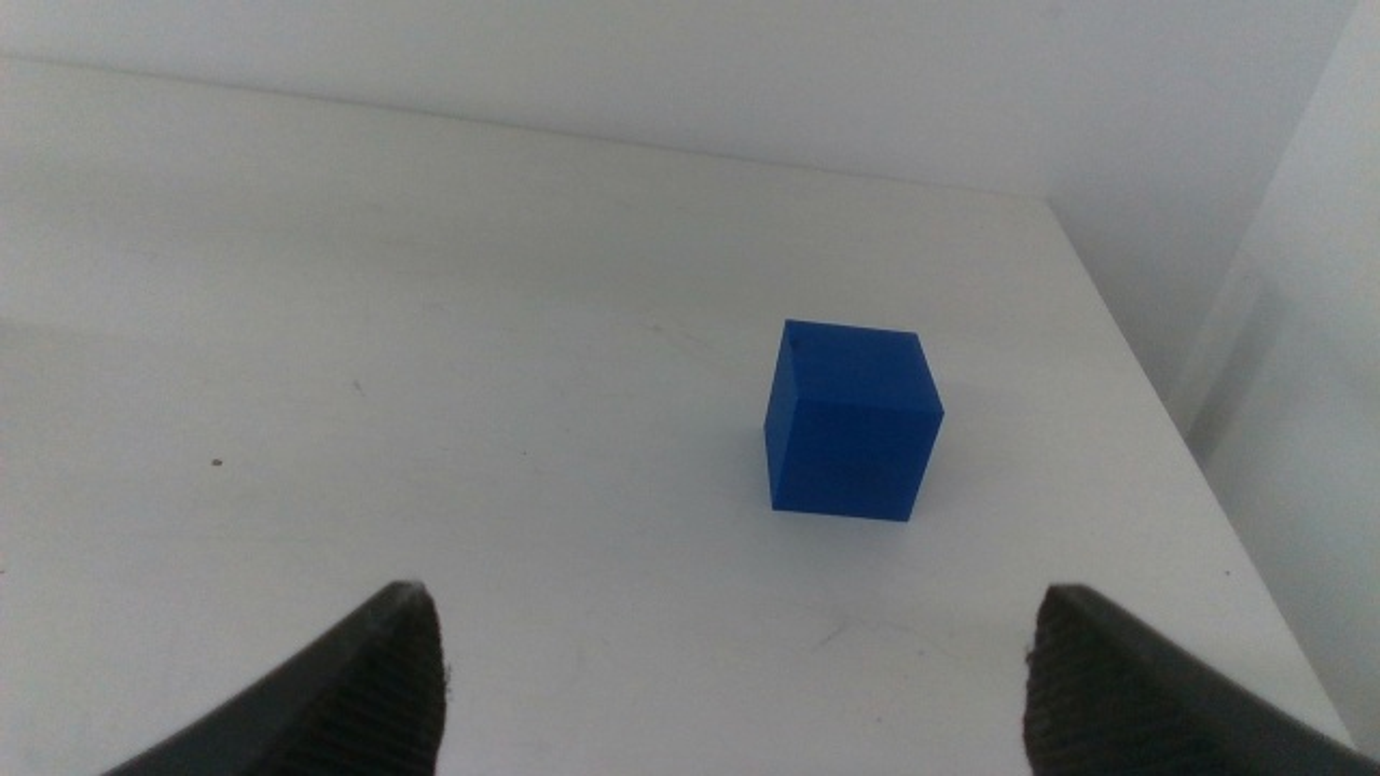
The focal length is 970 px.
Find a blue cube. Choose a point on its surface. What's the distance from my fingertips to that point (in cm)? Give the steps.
Where the fingertips would meet: pixel (745, 645), depth: about 11.9 cm
Blue cube: pixel (854, 412), depth: about 32.9 cm
Ahead = object depth - fingertip depth = 32.9 - 11.9 = 21.0 cm
Right of the fingertips: about 4.9 cm
Down from the fingertips: about -2.3 cm
Straight-line distance = sqrt(ahead^2 + right^2 + down^2) = sqrt(21.0^2 + 4.9^2 + (-2.3)^2) = 21.7 cm
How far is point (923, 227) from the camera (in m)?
0.583
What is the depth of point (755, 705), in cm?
28.9
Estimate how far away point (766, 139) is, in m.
0.620
